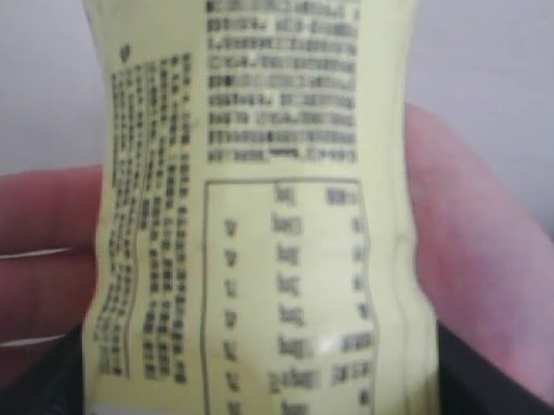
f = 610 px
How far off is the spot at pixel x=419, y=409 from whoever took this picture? ~9.1 cm
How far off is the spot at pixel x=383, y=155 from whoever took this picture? ~8.9 cm
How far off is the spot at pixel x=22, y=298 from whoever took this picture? ~13.1 cm
